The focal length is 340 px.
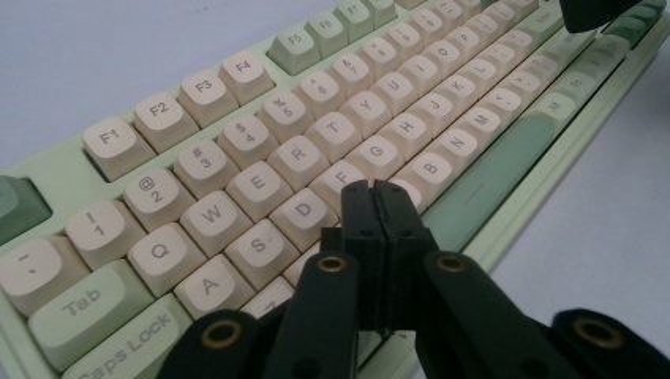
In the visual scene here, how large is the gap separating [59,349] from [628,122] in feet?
0.895

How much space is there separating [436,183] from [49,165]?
0.139m

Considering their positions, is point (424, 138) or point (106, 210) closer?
point (106, 210)

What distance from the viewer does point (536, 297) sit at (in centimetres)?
13.6

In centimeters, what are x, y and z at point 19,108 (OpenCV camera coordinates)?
(-16.0, -4.1, 17.2)

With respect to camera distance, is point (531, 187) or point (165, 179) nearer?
point (165, 179)

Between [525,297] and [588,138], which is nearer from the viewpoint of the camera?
[525,297]

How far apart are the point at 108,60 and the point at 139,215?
0.446 feet

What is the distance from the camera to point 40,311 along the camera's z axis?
9.3 centimetres

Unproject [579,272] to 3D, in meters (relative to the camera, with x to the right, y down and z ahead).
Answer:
(0.102, 0.035, 0.143)

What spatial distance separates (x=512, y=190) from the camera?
137mm

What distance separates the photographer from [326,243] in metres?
0.086

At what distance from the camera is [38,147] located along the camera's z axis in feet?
0.525

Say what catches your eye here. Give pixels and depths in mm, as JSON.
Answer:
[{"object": "long green space bar", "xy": [492, 177], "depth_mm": 132}]

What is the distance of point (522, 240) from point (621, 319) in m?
0.045

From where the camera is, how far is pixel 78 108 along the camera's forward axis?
175 millimetres

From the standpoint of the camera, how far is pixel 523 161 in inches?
5.47

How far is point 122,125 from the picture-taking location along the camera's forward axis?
121mm
